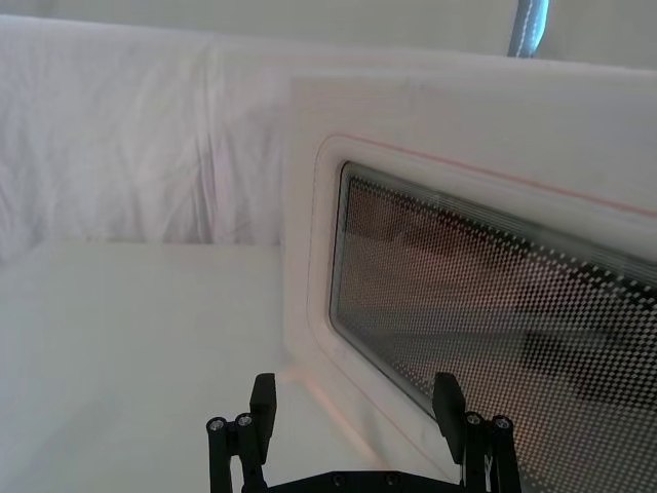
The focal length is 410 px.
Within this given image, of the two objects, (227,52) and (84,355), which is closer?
(84,355)

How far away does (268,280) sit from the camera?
533 mm

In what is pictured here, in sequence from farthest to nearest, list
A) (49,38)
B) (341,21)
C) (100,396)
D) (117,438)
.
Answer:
(341,21) → (49,38) → (100,396) → (117,438)

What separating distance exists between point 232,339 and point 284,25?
2.240 feet

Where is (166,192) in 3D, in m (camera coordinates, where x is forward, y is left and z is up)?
(0.655, 0.266, 0.088)

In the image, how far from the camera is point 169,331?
0.42m

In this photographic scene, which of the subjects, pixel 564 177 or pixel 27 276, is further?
pixel 27 276

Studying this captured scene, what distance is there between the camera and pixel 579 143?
0.14m

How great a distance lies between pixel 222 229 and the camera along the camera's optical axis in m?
0.69

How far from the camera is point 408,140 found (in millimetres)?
204

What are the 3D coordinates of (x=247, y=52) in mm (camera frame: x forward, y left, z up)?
(598, 123, 287)

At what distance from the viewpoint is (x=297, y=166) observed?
0.29 metres

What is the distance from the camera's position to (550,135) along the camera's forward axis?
0.15m

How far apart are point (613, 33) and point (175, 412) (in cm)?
112.7

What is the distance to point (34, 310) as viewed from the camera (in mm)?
438

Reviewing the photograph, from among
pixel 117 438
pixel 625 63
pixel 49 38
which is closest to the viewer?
pixel 117 438

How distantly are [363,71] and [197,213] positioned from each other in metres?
0.35

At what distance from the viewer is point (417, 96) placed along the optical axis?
7.62 inches

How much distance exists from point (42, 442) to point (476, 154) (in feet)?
1.13

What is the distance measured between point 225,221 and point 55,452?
443mm

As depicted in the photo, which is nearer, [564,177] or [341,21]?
[564,177]

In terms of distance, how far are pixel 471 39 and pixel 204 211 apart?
0.67m

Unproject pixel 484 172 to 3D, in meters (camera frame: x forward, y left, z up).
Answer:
(0.173, -0.065, 0.032)
